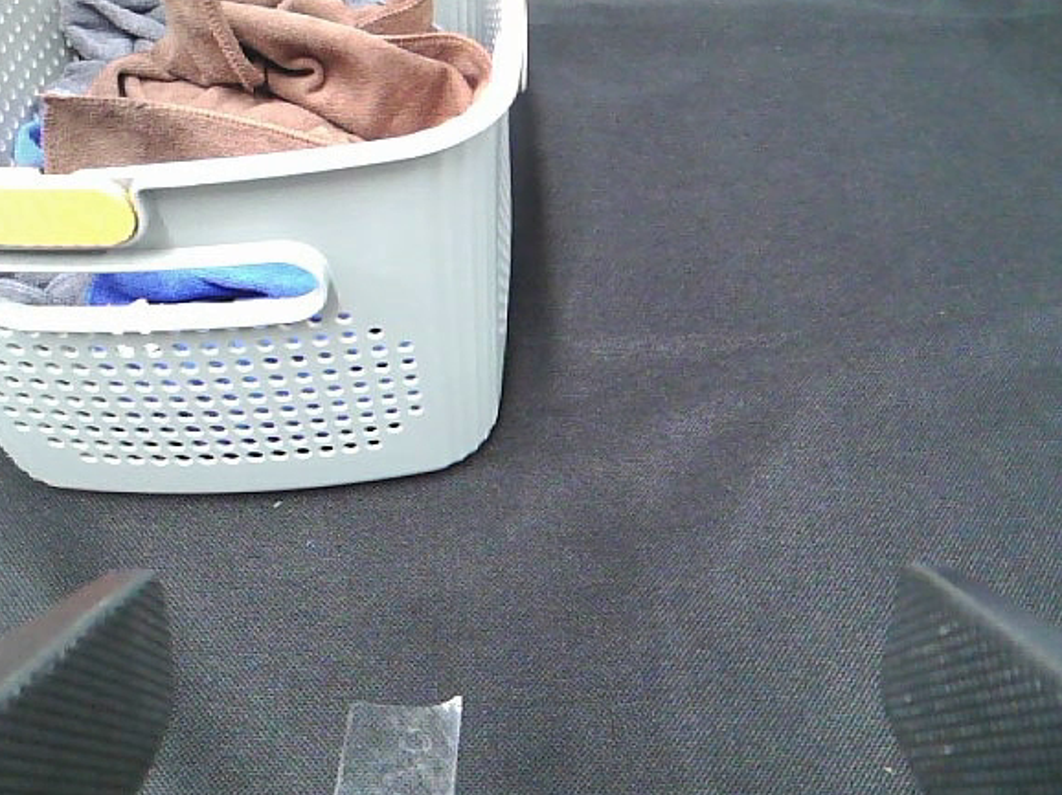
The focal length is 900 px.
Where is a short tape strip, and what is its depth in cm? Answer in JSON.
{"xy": [401, 775], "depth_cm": 34.3}
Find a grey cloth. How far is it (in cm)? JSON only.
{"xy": [118, 24], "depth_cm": 53.7}
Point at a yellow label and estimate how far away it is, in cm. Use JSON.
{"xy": [37, 212], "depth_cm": 27.3}
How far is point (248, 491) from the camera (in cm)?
41.5
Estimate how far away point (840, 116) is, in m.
0.62
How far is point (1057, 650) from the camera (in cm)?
9.4
